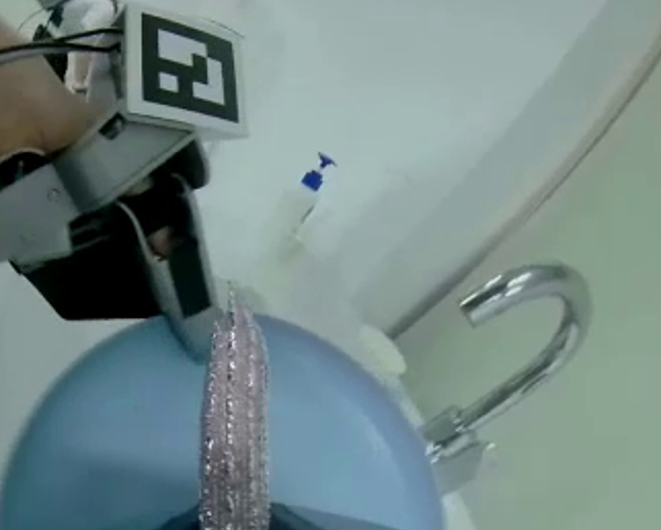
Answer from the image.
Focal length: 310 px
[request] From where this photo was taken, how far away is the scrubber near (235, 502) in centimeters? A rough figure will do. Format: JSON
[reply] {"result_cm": 7}
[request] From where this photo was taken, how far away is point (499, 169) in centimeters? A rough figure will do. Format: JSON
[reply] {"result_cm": 46}
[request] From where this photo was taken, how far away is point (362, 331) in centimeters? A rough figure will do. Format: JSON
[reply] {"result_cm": 36}
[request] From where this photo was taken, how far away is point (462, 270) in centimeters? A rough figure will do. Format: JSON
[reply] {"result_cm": 57}
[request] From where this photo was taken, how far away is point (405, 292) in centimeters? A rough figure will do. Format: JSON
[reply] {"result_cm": 56}
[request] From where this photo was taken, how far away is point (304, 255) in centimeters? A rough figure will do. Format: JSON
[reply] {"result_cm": 57}
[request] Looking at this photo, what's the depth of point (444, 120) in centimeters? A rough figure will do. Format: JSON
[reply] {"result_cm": 48}
